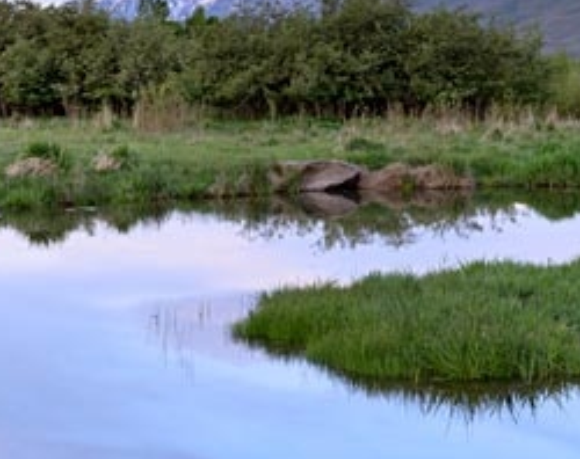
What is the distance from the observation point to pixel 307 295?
1145 centimetres

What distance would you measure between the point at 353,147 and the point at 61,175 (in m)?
6.75

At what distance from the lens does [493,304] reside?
34.8 feet

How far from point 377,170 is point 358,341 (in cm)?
1401

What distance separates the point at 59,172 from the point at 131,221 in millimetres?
2955

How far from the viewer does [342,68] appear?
33374 mm

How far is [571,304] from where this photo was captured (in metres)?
10.6

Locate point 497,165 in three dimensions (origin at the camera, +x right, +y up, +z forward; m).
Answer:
(3.68, 1.14, 24.45)

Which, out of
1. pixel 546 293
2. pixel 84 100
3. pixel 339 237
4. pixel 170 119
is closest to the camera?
pixel 546 293

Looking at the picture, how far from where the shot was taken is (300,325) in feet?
34.9

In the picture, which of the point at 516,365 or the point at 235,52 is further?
the point at 235,52

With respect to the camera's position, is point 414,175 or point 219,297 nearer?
point 219,297

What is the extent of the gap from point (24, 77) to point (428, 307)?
28.4 metres

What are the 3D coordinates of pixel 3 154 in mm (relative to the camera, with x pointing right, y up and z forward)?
(-4967, 1310, 23188)

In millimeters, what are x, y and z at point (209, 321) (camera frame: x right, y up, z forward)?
(-669, -763, 11280)

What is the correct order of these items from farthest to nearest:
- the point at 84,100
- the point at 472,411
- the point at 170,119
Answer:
the point at 84,100, the point at 170,119, the point at 472,411

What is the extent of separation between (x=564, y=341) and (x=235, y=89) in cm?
2484

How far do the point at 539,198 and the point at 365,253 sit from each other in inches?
305

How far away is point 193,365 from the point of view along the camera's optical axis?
31.5 ft

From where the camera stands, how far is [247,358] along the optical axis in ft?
32.6

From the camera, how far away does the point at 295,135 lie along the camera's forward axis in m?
29.5

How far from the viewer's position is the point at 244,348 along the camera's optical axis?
10249mm

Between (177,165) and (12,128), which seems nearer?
(177,165)
